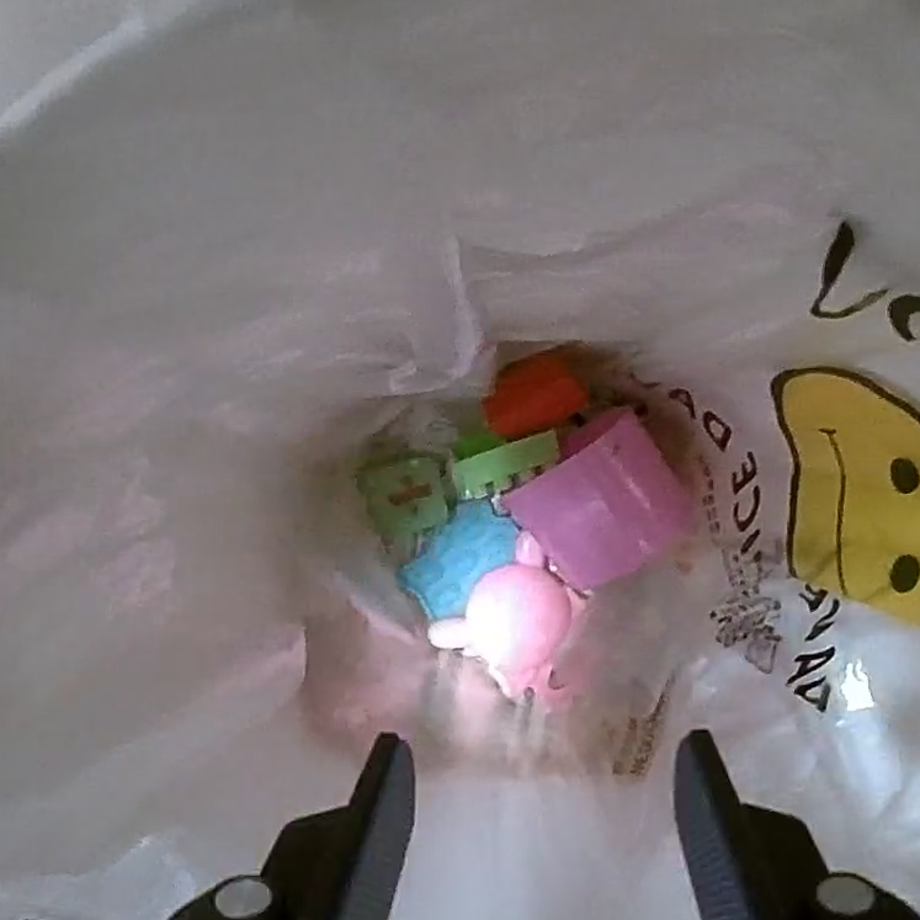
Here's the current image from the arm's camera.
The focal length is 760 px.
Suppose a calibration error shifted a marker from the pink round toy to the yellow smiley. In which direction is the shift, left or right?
right
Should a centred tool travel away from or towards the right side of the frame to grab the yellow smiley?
towards
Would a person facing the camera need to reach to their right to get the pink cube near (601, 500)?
no
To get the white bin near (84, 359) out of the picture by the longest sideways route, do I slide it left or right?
right
